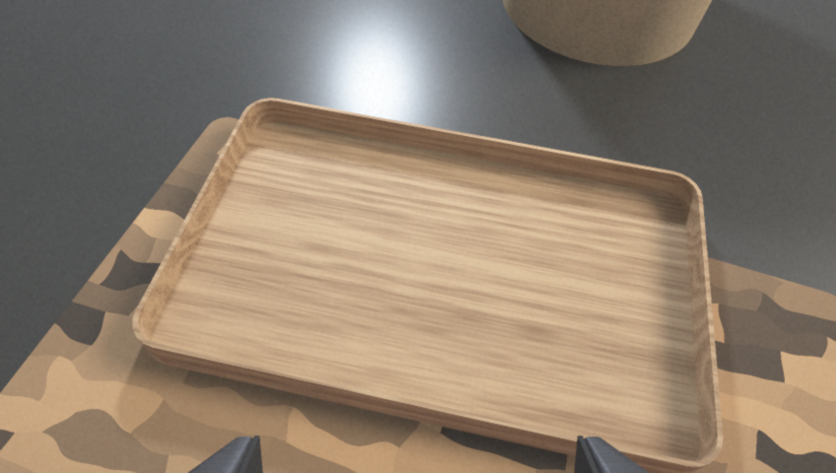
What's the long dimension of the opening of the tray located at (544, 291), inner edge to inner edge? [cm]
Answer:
26 cm
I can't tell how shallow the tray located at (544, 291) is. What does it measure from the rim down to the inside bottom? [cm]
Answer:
2 cm
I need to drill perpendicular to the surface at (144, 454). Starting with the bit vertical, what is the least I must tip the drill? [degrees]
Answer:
0 degrees
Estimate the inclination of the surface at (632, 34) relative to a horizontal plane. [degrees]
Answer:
88 degrees
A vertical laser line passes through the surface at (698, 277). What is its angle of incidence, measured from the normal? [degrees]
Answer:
90 degrees
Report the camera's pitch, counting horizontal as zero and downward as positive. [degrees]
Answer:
55 degrees
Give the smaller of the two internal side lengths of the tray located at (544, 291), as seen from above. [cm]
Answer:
16 cm
